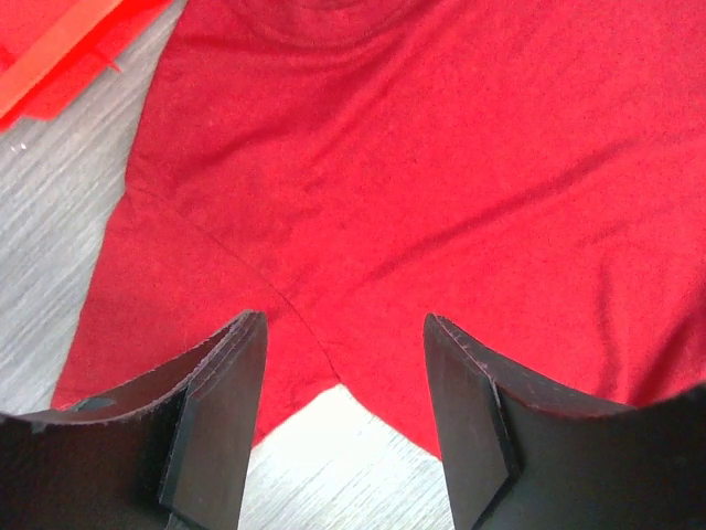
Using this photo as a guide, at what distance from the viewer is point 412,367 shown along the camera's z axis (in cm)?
33.7

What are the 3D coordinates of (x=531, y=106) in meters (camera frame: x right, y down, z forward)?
(0.131, -0.119, 0.317)

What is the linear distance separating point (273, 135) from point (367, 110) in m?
0.07

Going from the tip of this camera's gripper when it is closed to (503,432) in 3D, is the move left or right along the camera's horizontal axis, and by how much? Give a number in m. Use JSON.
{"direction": "right", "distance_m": 0.029}

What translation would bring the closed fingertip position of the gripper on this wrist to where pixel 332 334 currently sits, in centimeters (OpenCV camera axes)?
(-1.3, 3.1, 17.4)

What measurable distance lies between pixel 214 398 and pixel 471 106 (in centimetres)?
28.7

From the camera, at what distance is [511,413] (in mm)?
71

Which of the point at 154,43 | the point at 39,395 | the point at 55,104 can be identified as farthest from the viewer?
the point at 39,395

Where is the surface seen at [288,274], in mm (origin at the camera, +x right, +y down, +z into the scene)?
(-47, 5, 312)

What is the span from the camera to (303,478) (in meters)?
0.34

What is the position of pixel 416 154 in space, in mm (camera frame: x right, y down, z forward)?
(45, -82, 312)

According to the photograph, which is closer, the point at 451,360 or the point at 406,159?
the point at 451,360

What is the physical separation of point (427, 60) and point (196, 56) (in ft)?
0.51

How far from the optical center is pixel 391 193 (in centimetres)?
31.4

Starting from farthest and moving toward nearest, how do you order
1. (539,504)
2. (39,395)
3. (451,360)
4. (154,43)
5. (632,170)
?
(632,170) → (39,395) → (154,43) → (451,360) → (539,504)

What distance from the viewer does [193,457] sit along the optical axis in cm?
8.0

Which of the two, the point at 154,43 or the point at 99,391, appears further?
the point at 99,391

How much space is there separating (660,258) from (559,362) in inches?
4.64

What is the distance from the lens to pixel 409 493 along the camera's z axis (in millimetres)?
357

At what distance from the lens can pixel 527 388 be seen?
82 millimetres

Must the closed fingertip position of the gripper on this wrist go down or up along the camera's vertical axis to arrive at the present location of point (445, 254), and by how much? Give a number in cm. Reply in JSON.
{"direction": "up", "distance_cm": 2.8}

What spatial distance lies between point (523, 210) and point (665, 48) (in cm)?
16.2

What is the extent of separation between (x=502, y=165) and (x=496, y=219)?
0.04 metres

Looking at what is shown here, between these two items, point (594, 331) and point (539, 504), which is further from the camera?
point (594, 331)

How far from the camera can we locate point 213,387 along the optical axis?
0.09 meters

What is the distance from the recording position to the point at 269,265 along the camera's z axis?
31.0cm

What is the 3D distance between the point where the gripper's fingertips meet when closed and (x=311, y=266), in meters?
0.17
